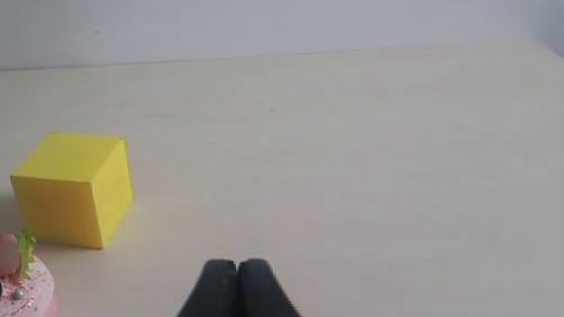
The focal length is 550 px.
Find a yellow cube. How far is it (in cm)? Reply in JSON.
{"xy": [71, 187], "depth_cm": 36.7}
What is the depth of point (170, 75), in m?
0.649
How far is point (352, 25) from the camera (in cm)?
67.8
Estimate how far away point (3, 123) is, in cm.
56.0
